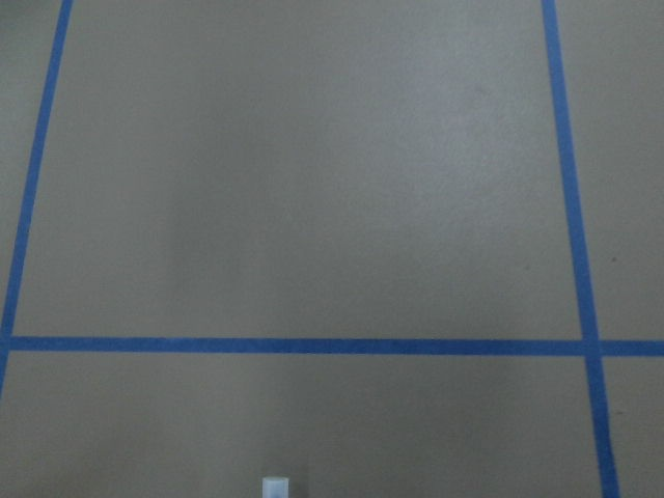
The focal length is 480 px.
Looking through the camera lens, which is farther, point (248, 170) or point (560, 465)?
point (248, 170)

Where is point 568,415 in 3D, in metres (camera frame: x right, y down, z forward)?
(0.133, 0.095, 0.270)

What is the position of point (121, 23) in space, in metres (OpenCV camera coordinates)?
(-0.166, -0.176, 0.376)

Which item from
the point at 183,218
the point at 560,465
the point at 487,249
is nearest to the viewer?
the point at 560,465

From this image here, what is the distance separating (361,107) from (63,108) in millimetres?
223

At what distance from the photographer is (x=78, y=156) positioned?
0.35 meters

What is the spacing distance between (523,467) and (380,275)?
0.440 feet

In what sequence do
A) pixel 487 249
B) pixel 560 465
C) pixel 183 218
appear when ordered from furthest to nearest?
1. pixel 183 218
2. pixel 487 249
3. pixel 560 465

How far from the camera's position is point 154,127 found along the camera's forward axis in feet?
1.14

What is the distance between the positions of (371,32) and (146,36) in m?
0.17

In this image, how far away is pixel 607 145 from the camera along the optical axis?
0.31 metres

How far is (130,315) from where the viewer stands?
1.015 feet

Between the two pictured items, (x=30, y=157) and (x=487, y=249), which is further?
(x=30, y=157)

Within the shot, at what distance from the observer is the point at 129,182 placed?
336 millimetres

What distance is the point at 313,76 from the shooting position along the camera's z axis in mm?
347

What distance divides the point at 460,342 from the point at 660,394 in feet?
0.37

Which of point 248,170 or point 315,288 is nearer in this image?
point 315,288

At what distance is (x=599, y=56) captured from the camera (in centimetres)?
33.1

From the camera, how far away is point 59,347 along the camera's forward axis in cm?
30.8

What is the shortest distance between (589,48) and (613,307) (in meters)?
0.18

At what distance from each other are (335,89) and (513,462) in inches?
10.38

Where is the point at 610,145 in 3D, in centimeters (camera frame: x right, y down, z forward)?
(18.2, -6.6, 31.2)

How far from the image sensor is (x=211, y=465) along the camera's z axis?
280 millimetres
